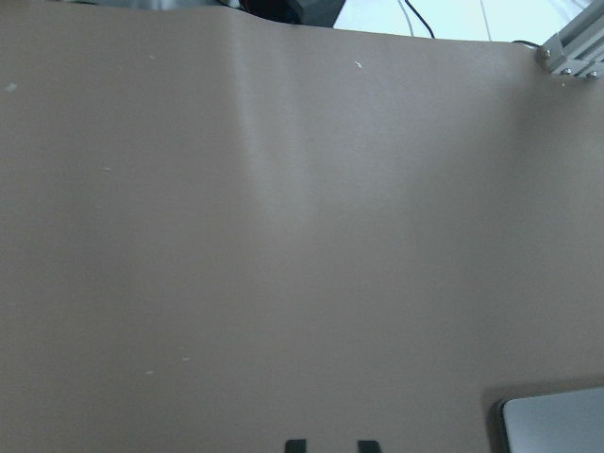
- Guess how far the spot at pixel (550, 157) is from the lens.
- 416 mm.
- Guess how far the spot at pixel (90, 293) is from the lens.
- 292 mm.
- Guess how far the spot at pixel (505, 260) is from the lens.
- 374 mm.
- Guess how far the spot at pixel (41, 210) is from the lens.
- 299 mm.
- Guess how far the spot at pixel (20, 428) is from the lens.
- 262 mm.
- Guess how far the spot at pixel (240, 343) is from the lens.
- 305 mm.
